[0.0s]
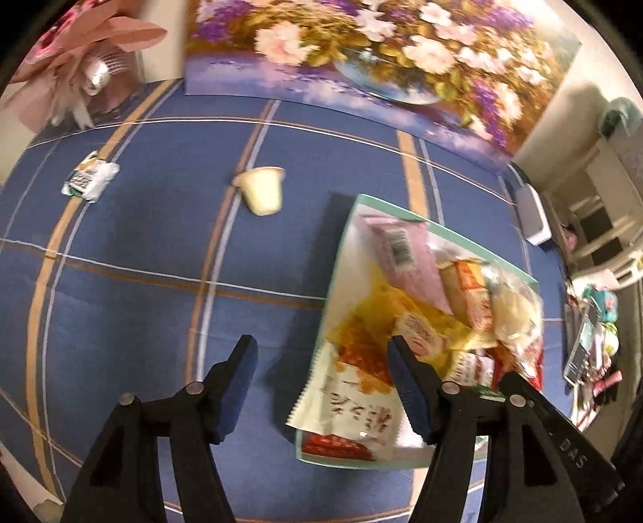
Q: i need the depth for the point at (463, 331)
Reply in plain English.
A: Along the camera's viewing axis, the point at (463, 331) is 18 centimetres out.
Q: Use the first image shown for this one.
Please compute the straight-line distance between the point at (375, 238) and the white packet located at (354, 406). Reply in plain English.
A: As the crow flies, the point at (375, 238) to the white packet located at (354, 406) is 15 centimetres.
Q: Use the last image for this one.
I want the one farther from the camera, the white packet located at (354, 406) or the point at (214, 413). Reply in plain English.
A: Of the white packet located at (354, 406) and the point at (214, 413), the camera is farther from the white packet located at (354, 406).
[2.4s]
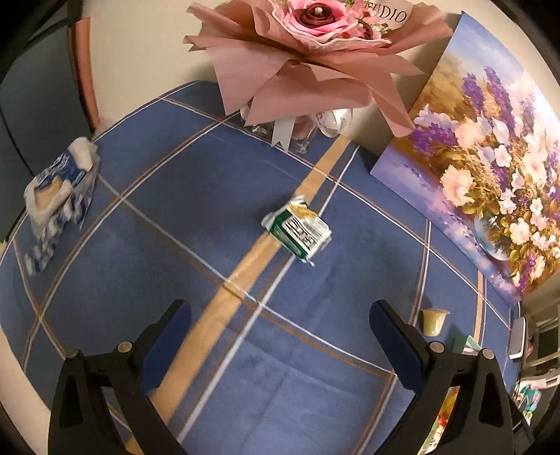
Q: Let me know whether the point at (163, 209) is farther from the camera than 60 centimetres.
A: No.
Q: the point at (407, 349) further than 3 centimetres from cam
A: Yes.
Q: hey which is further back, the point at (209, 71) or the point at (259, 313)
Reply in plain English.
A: In this photo, of the point at (209, 71) and the point at (259, 313), the more distant one is the point at (209, 71).
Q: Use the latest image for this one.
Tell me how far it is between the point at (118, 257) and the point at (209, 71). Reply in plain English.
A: A string stretched from the point at (118, 257) to the point at (209, 71) would measure 49 centimetres.
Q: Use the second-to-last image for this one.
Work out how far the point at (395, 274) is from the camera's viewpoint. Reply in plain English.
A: Along the camera's viewing axis, the point at (395, 274) is 20 centimetres out.
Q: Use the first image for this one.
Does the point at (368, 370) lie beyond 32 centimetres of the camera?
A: No.
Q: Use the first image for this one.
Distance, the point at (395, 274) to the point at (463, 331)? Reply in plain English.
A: The distance separating the point at (395, 274) and the point at (463, 331) is roughly 8 centimetres.
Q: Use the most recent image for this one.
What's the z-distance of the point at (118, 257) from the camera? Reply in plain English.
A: The distance between the lens and the point at (118, 257) is 20 centimetres.
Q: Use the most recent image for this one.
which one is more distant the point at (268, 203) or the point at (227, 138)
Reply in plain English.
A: As for the point at (268, 203) and the point at (227, 138), the farther away is the point at (227, 138).
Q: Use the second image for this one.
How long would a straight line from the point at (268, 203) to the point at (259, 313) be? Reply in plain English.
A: The segment joining the point at (268, 203) and the point at (259, 313) has a length of 14 centimetres.
